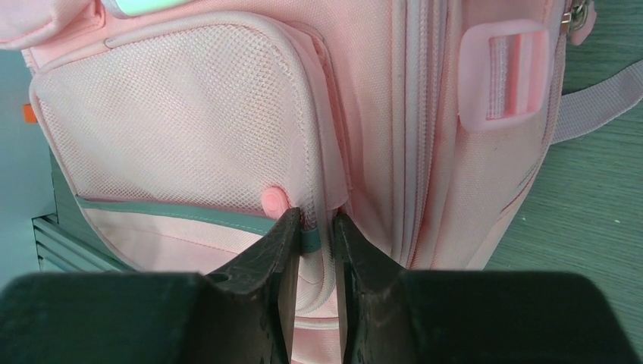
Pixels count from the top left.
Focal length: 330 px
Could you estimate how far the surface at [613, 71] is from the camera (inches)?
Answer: Roughly 6.8 in.
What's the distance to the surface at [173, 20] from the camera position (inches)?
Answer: Roughly 5.5 in.
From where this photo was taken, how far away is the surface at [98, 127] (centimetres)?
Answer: Roughly 19.5 cm.
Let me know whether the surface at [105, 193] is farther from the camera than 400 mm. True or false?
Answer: False.
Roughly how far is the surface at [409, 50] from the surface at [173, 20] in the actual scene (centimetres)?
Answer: Roughly 10.2 cm.
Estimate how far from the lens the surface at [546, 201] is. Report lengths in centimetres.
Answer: Roughly 19.9 cm.
